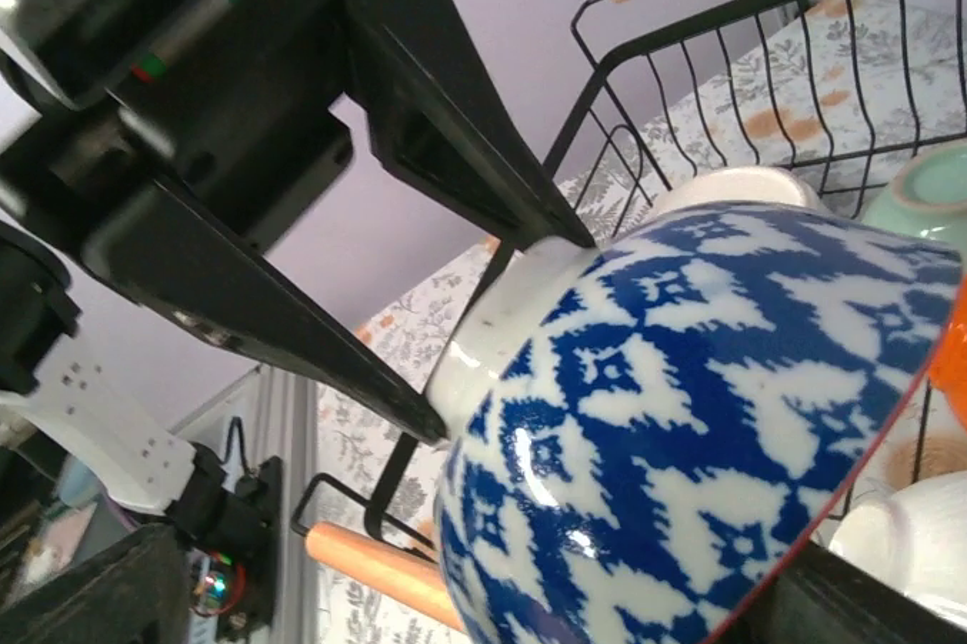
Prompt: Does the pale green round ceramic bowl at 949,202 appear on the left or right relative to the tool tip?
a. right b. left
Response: a.

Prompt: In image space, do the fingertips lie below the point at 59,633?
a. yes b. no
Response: b.

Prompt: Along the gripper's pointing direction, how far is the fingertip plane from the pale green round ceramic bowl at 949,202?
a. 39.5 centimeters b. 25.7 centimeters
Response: b.

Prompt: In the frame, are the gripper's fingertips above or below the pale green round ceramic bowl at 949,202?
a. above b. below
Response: b.

